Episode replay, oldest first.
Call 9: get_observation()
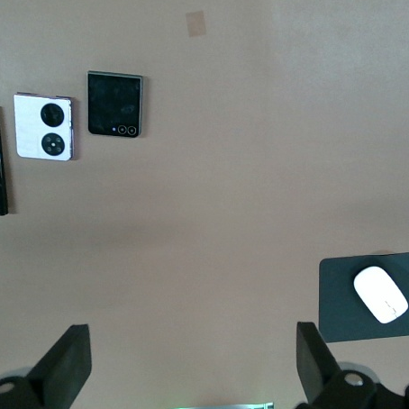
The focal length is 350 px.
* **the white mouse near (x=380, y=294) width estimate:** 2.3 in
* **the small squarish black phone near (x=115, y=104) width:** 2.9 in
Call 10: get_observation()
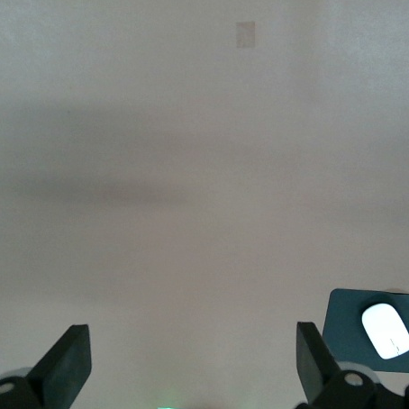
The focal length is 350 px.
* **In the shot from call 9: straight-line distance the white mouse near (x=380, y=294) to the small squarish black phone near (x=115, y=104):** 19.5 in
